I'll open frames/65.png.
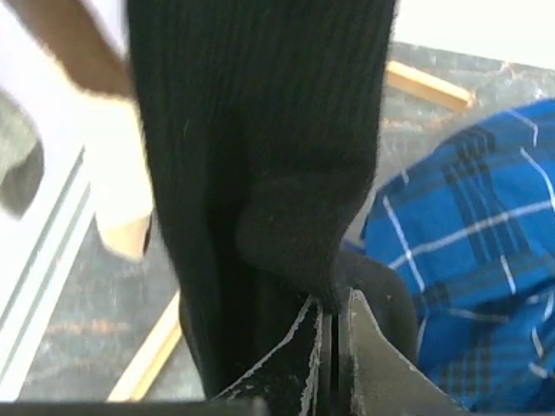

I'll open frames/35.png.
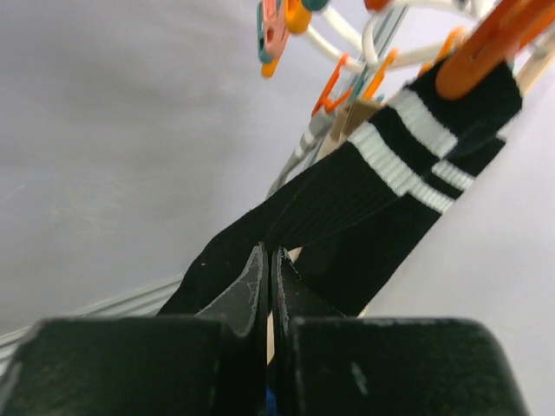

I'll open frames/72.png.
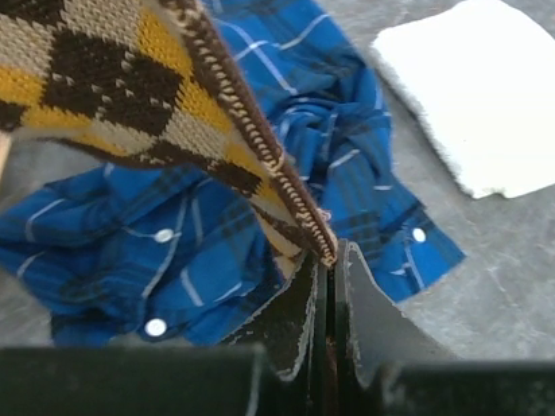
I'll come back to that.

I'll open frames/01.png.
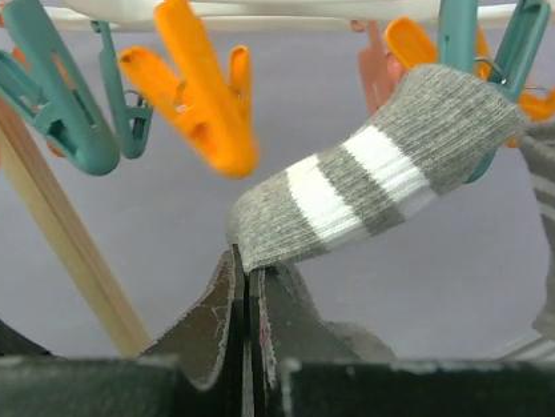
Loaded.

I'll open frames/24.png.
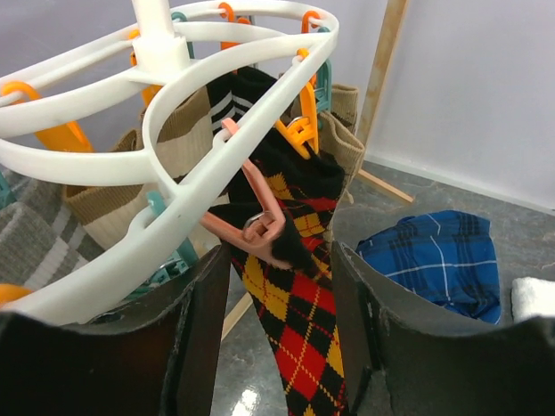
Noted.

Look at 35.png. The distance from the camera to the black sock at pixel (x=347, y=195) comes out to 140 millimetres.
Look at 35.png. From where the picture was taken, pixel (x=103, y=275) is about 538 millimetres away.
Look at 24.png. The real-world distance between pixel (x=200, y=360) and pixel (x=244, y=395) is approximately 516 millimetres.
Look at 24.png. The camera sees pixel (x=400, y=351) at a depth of 62 millimetres.
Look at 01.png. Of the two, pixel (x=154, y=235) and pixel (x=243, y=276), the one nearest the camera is pixel (x=243, y=276).
